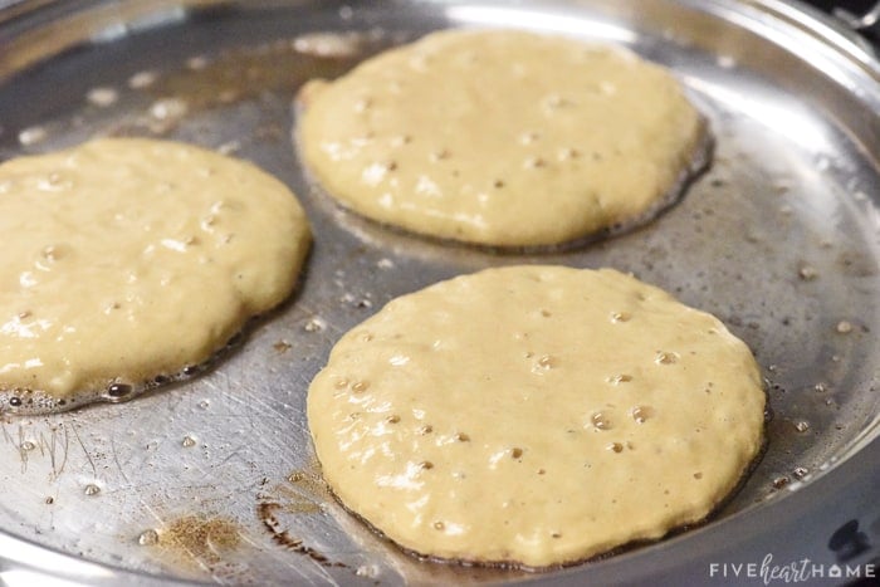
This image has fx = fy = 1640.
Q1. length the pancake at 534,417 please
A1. 10.8 cm

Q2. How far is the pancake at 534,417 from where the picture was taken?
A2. 39.2 cm

